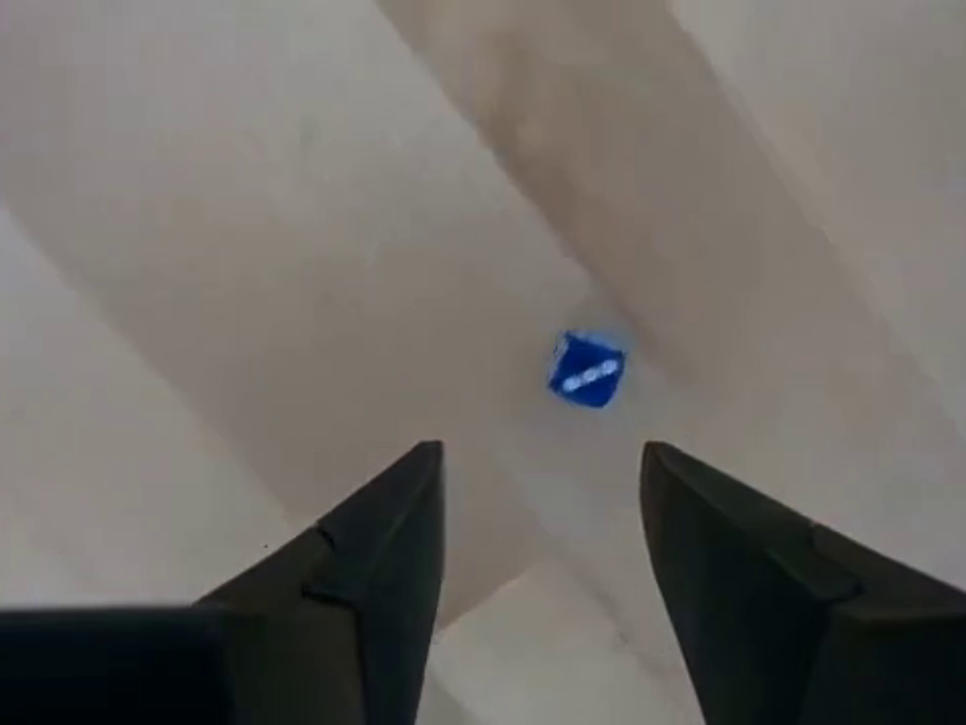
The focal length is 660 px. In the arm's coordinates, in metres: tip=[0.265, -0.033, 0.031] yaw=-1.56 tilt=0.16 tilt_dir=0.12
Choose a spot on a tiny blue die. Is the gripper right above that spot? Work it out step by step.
Tiny blue die: pixel (586, 371)
Going straight down, the gripper lands at: (539, 400)
Error right in the picture ~ 0.010 m
Error up in the picture ~ 0.008 m
Picture right, in the arm's axes = (cos(yaw), sin(yaw)) = (cos(-1.56), sin(-1.56)) = (0.011, -1.000)
Picture up, in the arm's axes = (-sin(yaw), cos(yaw)) = (1.000, 0.011)
Move = error right * picture right + error up * picture up = 0.010 * (0.011, -1.000) + 0.008 * (1.000, 0.011) = (0.008, -0.010) m
Target = tip + move = (0.265, -0.033) + (0.008, -0.010) = (0.273, -0.043) m
Length of the move = sqrt(0.008**2 + (-0.010)**2) = 0.013 m
Lined up (within 0.02 m)? 0.013 < 0.02, so yes
